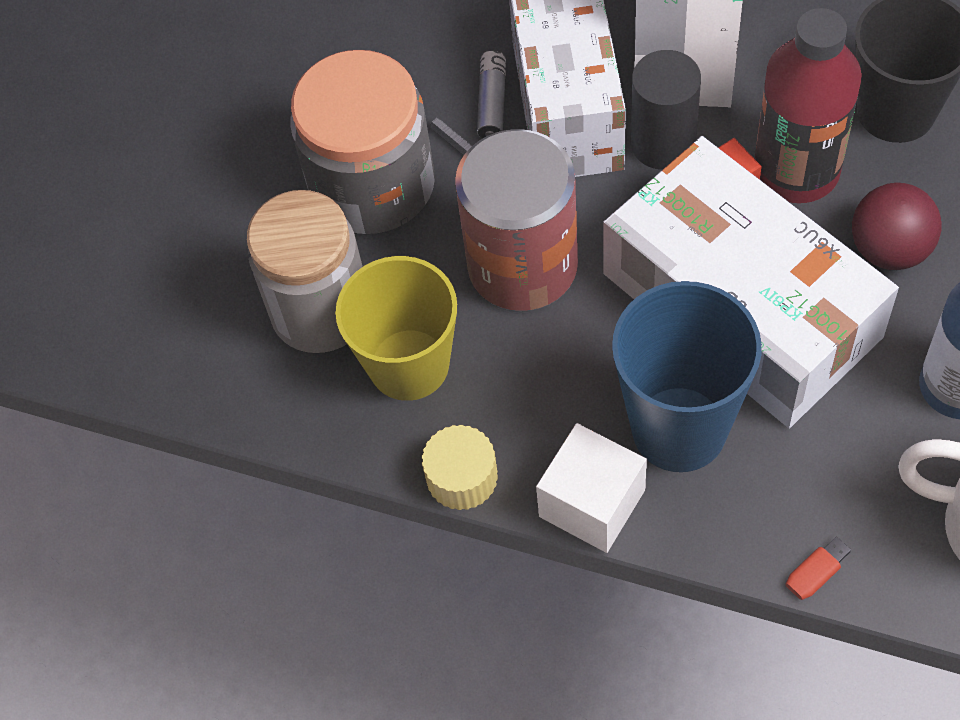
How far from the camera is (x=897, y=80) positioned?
1.079 meters

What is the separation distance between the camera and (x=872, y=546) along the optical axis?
102.0cm

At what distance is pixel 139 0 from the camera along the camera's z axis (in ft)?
4.128

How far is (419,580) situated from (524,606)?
122mm

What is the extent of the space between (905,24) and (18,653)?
122.0 centimetres

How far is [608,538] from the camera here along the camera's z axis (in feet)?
3.319

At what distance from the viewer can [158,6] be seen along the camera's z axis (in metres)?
1.254

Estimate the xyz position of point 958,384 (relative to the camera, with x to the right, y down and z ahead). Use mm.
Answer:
(291, 15, 1017)

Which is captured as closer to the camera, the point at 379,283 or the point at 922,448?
the point at 922,448

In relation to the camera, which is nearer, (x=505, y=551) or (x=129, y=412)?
(x=129, y=412)

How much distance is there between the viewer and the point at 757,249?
104.5cm

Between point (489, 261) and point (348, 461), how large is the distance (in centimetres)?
15.6

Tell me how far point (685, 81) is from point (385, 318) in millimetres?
251

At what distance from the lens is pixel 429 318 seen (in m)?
1.088

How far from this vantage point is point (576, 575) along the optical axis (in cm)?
186.4

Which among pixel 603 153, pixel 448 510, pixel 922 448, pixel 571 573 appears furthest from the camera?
pixel 571 573

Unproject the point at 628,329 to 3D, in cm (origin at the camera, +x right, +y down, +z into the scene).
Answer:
(8.8, -1.8, 98.9)
